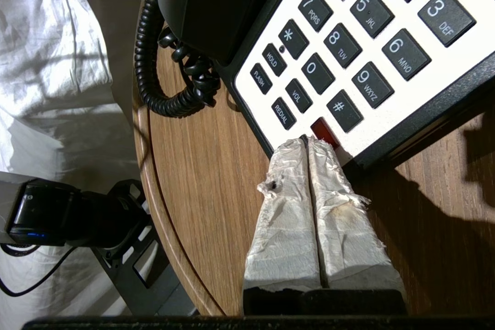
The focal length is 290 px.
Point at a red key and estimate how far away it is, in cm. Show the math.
Location: (324, 131)
Endpoints: (315, 122), (335, 149)
Apparent size = sqrt((335 - 315)**2 + (149 - 122)**2) = 34 px
True size ~ 1.5 cm
Distance from the camera = focal length * true size / apparent size = 290 * 1.5 / 34 = 12.8 cm
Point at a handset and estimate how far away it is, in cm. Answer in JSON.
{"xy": [205, 19], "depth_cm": 13.7}
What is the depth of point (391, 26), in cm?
10.3
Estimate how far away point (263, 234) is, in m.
0.082
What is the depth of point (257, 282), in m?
0.071
